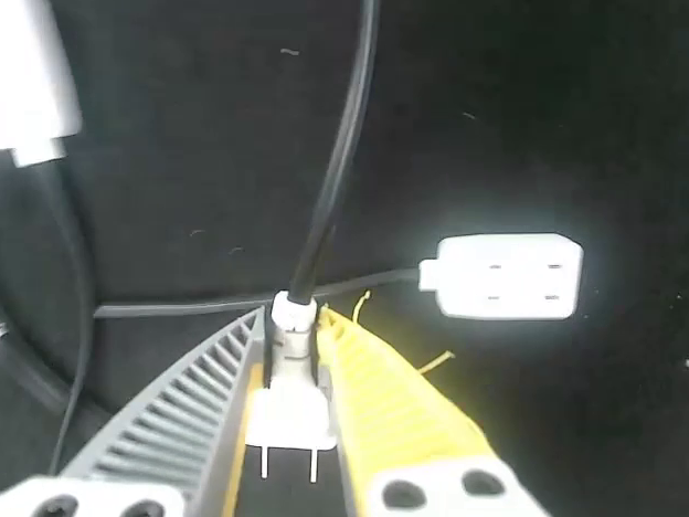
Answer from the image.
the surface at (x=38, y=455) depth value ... 0.218 m
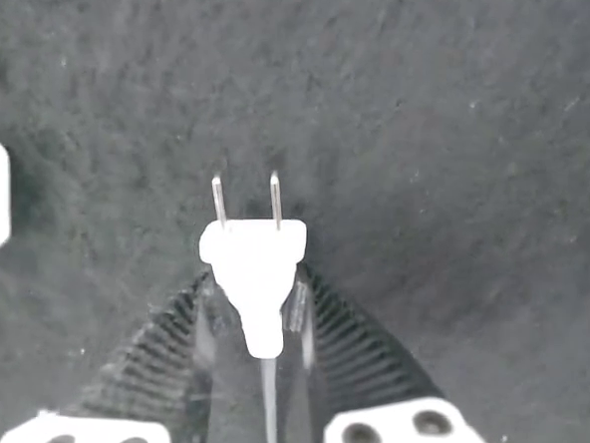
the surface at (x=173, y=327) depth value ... 0.098 m
